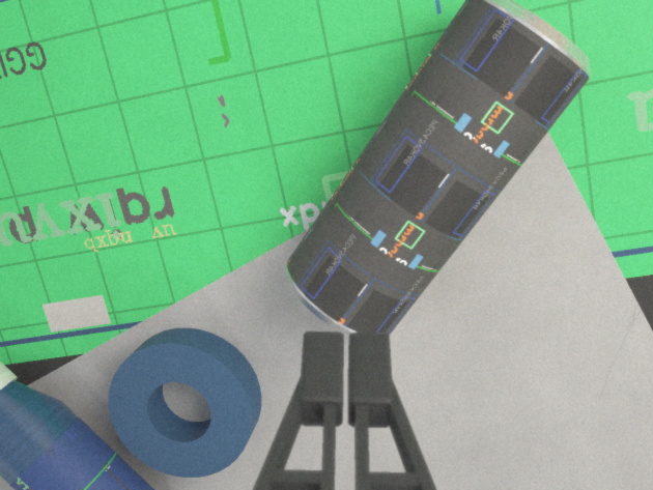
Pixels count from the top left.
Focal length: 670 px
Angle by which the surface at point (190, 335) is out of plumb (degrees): 0
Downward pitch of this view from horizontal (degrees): 72
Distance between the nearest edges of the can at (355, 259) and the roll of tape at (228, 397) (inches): 2
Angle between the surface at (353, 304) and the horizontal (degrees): 9
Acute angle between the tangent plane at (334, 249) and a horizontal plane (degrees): 32
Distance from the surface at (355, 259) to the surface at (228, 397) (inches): 4
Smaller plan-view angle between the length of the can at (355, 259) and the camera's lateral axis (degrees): 56
